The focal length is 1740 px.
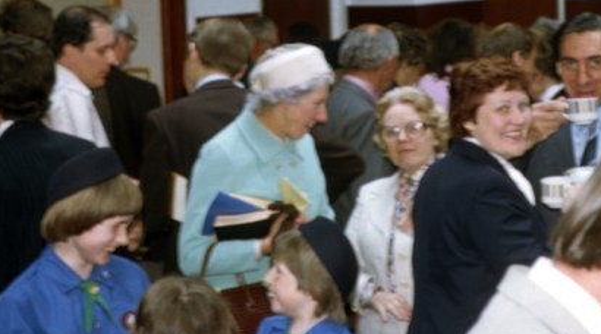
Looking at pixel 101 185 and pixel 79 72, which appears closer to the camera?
pixel 101 185

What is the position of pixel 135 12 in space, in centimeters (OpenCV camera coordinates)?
(-89, -84, 948)

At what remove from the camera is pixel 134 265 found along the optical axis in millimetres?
4843

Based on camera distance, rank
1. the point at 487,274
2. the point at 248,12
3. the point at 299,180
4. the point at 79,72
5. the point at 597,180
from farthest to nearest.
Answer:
the point at 248,12 → the point at 79,72 → the point at 299,180 → the point at 487,274 → the point at 597,180

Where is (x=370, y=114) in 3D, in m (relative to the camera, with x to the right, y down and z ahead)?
(0.29, -0.22, 7.28)

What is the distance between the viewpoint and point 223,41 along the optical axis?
655cm

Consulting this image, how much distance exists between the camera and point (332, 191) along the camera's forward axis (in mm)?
6629

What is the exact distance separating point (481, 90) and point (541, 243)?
22.3 inches

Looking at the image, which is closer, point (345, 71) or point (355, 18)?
point (345, 71)

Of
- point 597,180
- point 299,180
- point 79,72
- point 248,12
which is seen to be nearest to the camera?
point 597,180

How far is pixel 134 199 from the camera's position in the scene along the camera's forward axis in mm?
4714

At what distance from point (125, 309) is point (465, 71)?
1.22m

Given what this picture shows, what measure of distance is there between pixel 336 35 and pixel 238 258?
6994mm

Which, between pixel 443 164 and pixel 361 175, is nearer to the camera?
pixel 443 164

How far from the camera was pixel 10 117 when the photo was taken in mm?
5323

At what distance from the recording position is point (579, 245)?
255 cm

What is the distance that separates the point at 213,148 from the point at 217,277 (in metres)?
0.42

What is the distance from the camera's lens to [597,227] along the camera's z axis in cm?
255

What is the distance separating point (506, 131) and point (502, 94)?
0.36ft

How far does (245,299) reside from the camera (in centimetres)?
561

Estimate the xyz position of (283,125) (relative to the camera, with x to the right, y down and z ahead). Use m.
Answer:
(-0.05, -0.14, 5.66)

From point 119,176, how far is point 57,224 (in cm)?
22

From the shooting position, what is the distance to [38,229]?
17.2 feet
